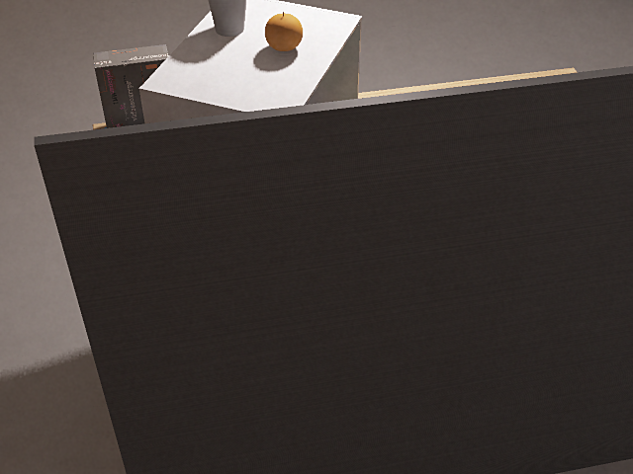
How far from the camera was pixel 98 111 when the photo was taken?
336.1 cm

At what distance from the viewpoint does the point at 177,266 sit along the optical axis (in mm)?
1415

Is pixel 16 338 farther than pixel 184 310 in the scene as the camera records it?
Yes

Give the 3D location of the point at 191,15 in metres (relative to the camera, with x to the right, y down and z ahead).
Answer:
(-0.574, -1.019, 3.910)

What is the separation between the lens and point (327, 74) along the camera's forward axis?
1979 millimetres

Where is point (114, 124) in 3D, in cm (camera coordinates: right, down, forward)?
(-47.7, -26.5, 200.8)

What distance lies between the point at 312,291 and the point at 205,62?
0.534 metres

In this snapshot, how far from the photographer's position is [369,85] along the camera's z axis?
3501mm

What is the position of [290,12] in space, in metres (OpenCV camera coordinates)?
(-0.057, -0.493, 1.867)

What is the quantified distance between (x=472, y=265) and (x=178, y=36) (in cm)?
256.2

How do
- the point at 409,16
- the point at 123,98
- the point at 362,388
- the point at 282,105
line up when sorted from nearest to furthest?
1. the point at 282,105
2. the point at 362,388
3. the point at 123,98
4. the point at 409,16

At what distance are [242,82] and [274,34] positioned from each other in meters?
0.124

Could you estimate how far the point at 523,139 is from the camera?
138.5 cm

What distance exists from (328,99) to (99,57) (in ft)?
1.756

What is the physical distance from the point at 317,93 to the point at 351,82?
96 mm

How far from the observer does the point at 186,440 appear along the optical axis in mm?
1760

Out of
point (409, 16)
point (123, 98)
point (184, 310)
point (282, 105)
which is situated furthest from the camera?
point (409, 16)

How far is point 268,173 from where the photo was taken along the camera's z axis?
4.331ft

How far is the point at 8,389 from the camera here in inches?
94.05

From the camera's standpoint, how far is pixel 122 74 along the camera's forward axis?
6.308ft

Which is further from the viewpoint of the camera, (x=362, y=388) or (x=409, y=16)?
(x=409, y=16)

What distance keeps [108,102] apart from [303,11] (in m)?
0.496

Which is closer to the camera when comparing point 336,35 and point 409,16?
point 336,35
